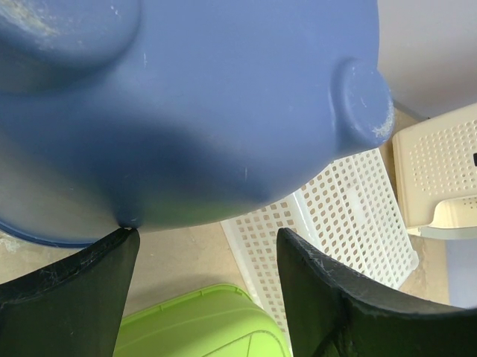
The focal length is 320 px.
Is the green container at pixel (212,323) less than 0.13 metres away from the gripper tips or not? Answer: nope
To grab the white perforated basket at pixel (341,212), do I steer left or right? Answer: Right, as far as I can tell.
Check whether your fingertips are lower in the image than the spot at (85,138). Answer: Yep.
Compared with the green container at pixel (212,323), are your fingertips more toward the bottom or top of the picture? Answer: The fingertips are nearer the top of the picture than the green container at pixel (212,323).
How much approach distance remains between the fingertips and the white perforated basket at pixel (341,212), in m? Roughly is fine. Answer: Around 0.15 metres forward.
